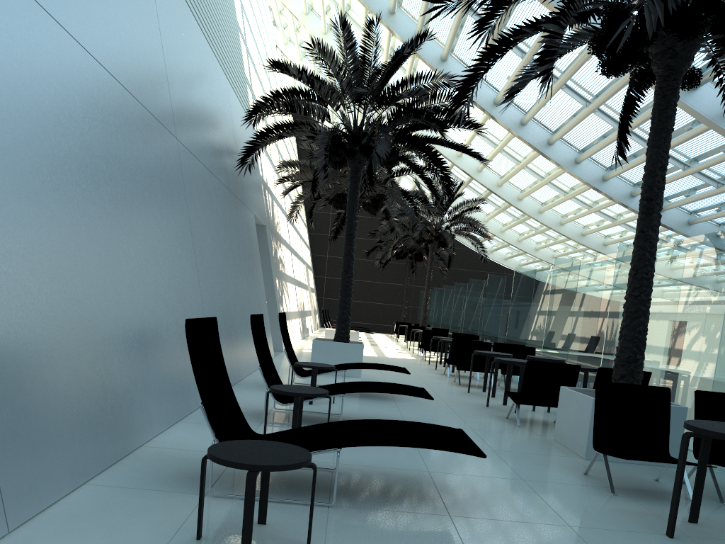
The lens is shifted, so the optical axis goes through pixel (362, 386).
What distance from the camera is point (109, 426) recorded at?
460 centimetres

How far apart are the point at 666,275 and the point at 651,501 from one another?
4.64 metres

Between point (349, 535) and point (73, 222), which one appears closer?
point (349, 535)

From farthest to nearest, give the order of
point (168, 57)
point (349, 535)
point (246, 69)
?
1. point (246, 69)
2. point (168, 57)
3. point (349, 535)

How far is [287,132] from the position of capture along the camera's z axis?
1269 centimetres

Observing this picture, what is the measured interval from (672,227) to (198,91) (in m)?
14.5

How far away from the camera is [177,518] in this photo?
363 cm

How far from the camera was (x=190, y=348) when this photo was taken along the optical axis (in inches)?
156

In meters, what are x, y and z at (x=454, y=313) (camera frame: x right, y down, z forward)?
(3.47, -2.76, 23.16)

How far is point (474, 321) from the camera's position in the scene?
2038 cm

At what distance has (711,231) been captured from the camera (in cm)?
1814

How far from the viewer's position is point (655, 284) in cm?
877

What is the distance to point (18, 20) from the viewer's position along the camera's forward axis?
13.1 ft

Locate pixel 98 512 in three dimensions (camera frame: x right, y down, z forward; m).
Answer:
(-1.54, 0.73, 3.61)

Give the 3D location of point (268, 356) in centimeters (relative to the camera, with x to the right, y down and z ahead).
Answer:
(-111, -36, 727)

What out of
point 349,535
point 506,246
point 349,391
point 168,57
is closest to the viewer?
point 349,535

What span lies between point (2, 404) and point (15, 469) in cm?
35

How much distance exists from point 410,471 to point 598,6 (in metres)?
4.96

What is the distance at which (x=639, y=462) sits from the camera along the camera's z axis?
643cm

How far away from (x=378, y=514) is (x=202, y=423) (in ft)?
9.57

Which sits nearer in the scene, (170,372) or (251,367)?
(170,372)

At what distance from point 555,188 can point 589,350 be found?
12000mm

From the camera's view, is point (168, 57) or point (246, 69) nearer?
point (168, 57)
